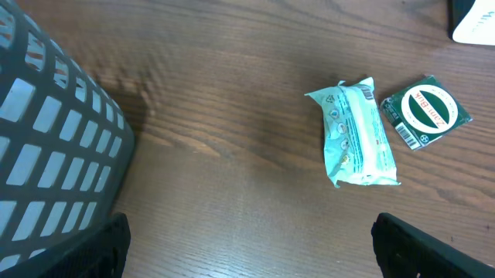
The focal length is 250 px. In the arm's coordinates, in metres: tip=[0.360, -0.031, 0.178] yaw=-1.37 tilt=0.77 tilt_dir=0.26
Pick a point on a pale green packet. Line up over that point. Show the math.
Pale green packet: pixel (360, 164)
Spot straight below the gripper: (258, 223)
Error right in the image ~ 0.101 m
Error up in the image ~ 0.056 m
Image right, in the arm's axes = (cos(yaw), sin(yaw)) = (cos(-1.37), sin(-1.37)) = (0.199, -0.980)
Image up, in the arm's axes = (-sin(yaw), cos(yaw)) = (0.980, 0.199)
Move = error right * image right + error up * image up = 0.101 * (0.199, -0.980) + 0.056 * (0.980, 0.199) = (0.075, -0.088) m
New position = tip + move = (0.360, -0.031) + (0.075, -0.088) = (0.435, -0.119) m
Distance to move = sqrt(0.075**2 + (-0.088)**2) = 0.116 m
Lined up to begin with (within 0.02 m)? 0.116 >= 0.02, so no
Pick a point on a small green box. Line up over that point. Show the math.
Small green box: pixel (425, 113)
Spot straight below the gripper: (258, 223)
Error right in the image ~ 0.179 m
Error up in the image ~ 0.113 m
Image right, in the arm's axes = (cos(yaw), sin(yaw)) = (cos(-1.37), sin(-1.37)) = (0.199, -0.980)
Image up, in the arm's axes = (-sin(yaw), cos(yaw)) = (0.980, 0.199)
Move = error right * image right + error up * image up = 0.179 * (0.199, -0.980) + 0.113 * (0.980, 0.199) = (0.146, -0.153) m
New position = tip + move = (0.360, -0.031) + (0.146, -0.153) = (0.506, -0.184) m
Distance to move = sqrt(0.146**2 + (-0.153)**2) = 0.211 m
Lined up to begin with (within 0.02 m)? 0.211 >= 0.02, so no
